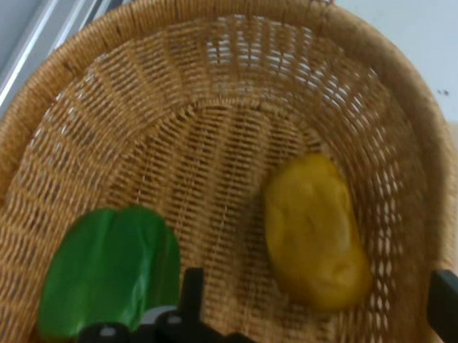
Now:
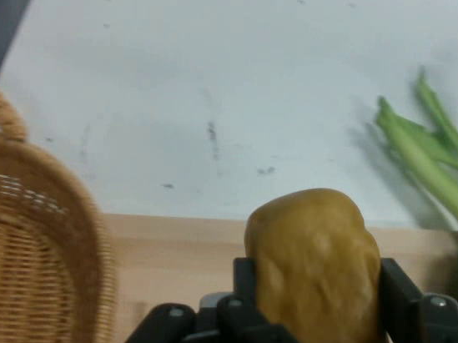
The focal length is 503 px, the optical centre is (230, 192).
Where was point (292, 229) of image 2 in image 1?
out of view
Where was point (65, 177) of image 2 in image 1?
[385, 45]
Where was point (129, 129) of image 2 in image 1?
[396, 26]
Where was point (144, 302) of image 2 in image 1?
hidden
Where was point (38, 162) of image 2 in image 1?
[348, 28]
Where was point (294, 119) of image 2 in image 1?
out of view
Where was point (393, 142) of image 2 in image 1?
out of view
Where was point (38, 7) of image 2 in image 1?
out of view
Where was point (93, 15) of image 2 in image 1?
out of view
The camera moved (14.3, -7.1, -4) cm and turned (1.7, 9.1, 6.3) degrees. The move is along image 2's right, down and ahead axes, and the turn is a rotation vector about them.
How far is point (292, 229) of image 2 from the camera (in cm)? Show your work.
Same point in image 1: out of view, so can't triangulate
Depth: about 17.0 cm
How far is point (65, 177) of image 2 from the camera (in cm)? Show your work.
Same point in image 1: (385, 45)
Lens distortion: small
Without the rotation = (385, 45) rotated by (-1.7, -9.1, -6.3) degrees = (285, 54)
Disparity in x = 285 - 65 = 220 px
Pixels from centre = 285 - 230 = 55 px
Depth = (focal length * move right - pixels from centre * move ahead) / disparity = (503 * 14.3 - 55 * (-4)) / 220 = (7192.9 - (-220)) / 220 = 7412.9 / 220 = 33.7 cm
